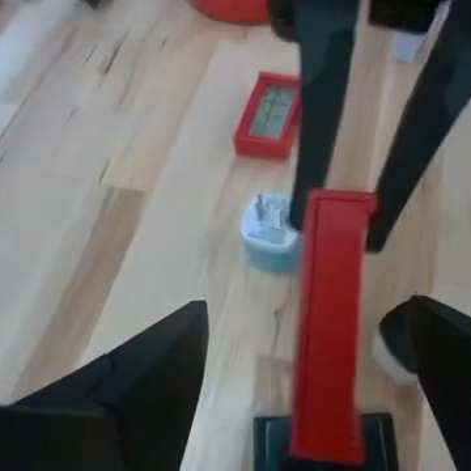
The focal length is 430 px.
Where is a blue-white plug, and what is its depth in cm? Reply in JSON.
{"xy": [270, 236], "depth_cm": 21.1}
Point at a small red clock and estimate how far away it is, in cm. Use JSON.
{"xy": [271, 111], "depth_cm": 28.0}
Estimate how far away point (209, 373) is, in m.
0.22
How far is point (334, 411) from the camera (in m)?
0.10
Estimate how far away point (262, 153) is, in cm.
27.3
